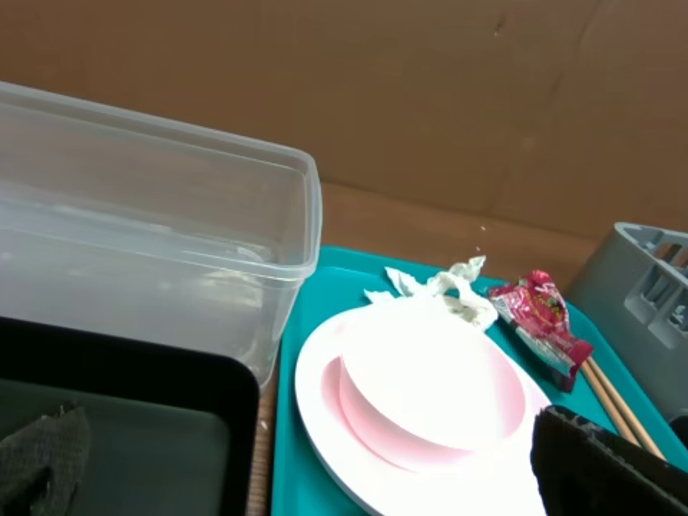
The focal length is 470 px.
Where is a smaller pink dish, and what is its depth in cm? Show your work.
Pixel: (433, 400)
Edges: (390, 303), (461, 460)
Apparent size = √((461 - 390)² + (460 - 303)²) = 172 px
True size ≈ 11.1 cm
Depth = focal length · true size / apparent size = 470 · 11.1 / 172 = 30.3 cm
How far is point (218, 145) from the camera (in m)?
0.388
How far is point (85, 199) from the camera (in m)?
0.417
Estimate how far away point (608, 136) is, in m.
0.597
